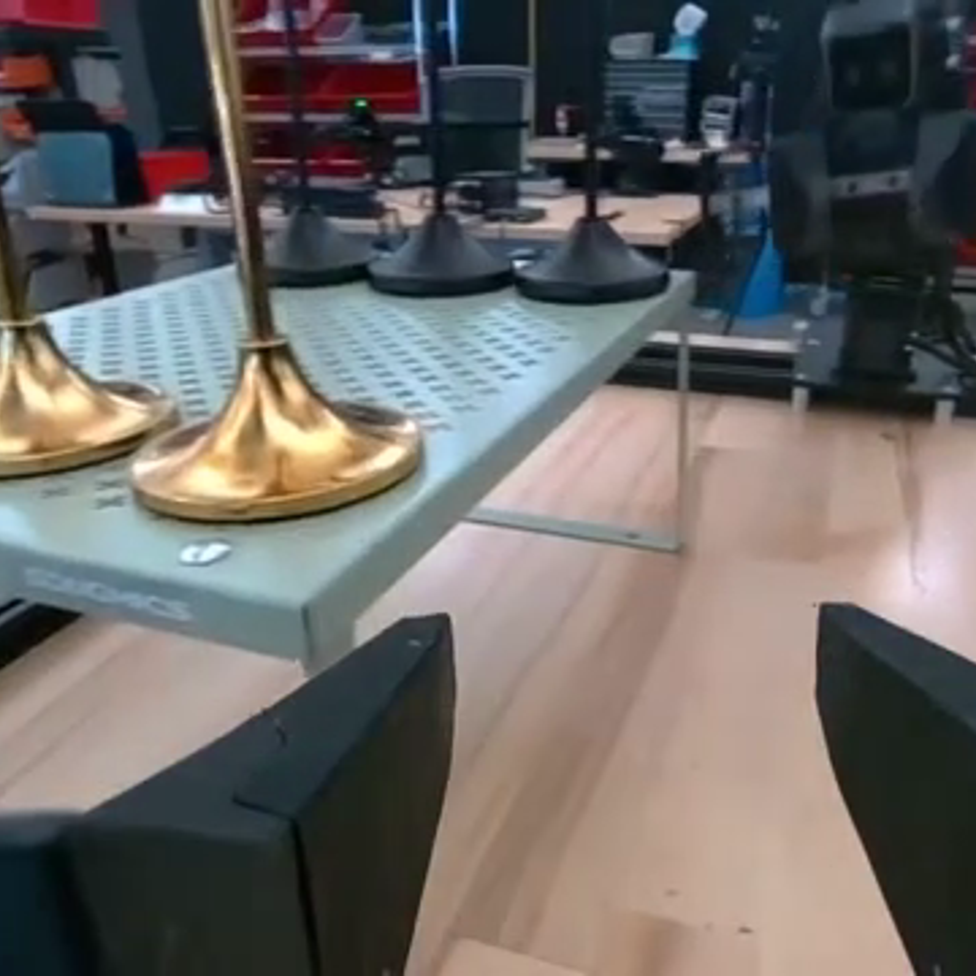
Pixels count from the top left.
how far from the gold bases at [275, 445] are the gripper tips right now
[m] 0.112 m.
